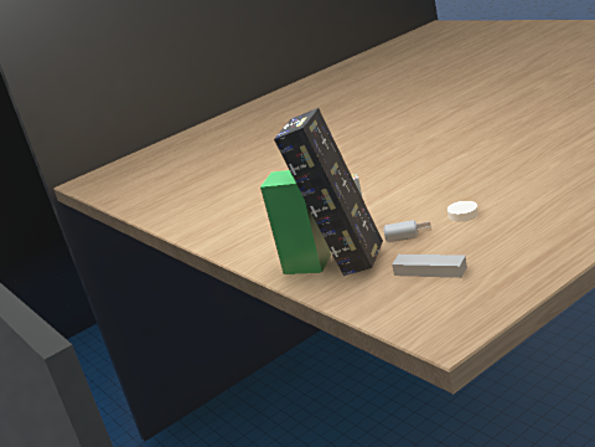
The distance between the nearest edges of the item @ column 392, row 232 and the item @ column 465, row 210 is 3.4 cm.
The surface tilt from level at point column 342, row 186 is 76°.
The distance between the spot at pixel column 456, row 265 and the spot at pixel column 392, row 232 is 13.0 cm.
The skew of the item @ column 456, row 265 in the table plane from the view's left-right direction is 25°.
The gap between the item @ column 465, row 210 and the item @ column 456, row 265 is 11.4 cm.
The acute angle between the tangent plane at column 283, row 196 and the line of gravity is 0°.
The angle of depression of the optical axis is 24°.
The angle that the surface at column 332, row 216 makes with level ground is 90°.
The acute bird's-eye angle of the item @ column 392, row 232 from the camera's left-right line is 4°.
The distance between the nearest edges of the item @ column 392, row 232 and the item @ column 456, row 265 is 5.9 cm.
